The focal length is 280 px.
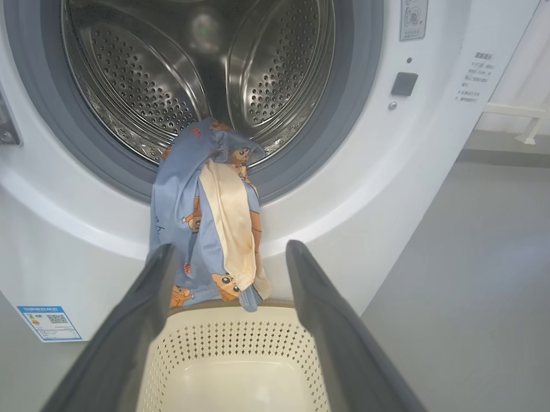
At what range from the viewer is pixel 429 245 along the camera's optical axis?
79.4 cm

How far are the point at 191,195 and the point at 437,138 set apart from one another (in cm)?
27.9

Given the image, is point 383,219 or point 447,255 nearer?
point 383,219

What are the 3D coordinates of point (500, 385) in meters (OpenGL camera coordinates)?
(0.399, -0.319, -0.529)

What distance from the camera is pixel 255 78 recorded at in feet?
1.831

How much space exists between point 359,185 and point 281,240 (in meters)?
0.124

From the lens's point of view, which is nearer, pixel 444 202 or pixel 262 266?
pixel 262 266

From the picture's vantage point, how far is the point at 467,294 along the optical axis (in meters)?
0.684

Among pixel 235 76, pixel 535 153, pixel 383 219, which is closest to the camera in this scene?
pixel 383 219

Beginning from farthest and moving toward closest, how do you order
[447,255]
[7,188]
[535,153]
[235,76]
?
[535,153] → [447,255] → [235,76] → [7,188]

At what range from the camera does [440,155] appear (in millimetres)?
338

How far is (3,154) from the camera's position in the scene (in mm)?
243

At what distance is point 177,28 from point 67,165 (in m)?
0.351

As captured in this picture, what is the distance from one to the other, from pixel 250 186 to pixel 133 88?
0.381 metres

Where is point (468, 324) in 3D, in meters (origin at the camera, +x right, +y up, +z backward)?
(0.399, -0.245, -0.622)

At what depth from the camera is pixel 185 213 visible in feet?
1.017

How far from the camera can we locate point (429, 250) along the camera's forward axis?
780 mm

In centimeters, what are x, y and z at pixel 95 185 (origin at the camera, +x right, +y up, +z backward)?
(-20.1, 2.2, -29.0)

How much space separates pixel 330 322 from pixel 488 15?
12.42 inches

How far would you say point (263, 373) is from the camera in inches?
18.80

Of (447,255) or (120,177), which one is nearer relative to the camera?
(120,177)

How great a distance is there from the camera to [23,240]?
0.290 meters

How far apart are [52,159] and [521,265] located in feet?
3.396
